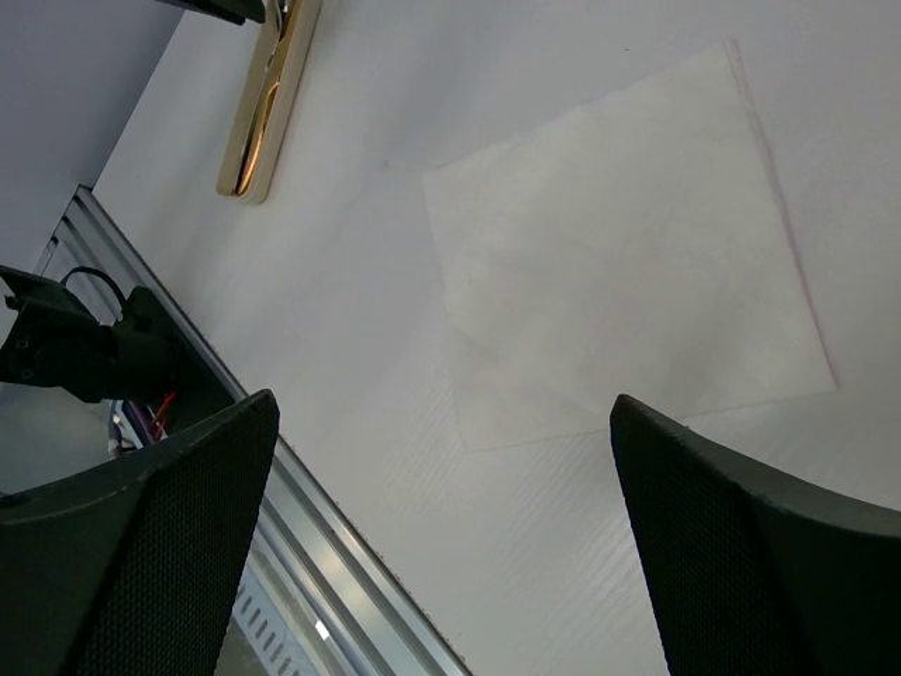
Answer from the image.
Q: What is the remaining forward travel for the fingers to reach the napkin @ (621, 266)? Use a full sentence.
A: Projected onto the approach axis, the distance from the fingertips to the napkin @ (621, 266) comes to 14.9 cm.
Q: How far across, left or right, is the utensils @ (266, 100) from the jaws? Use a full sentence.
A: Lining my fingers up with the utensils @ (266, 100) takes a sideways move of 16.1 cm left.
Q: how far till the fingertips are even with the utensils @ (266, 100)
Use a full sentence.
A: To be level with the utensils @ (266, 100), the gripper must still advance 38.1 cm.
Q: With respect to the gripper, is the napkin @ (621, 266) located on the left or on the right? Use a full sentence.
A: In this image, the napkin @ (621, 266) sits on the gripper's right.
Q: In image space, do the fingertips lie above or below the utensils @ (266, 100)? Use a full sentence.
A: The fingertips appear below the utensils @ (266, 100) in the image.
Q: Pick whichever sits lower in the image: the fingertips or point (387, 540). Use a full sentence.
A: Point (387, 540) is lower in the image.
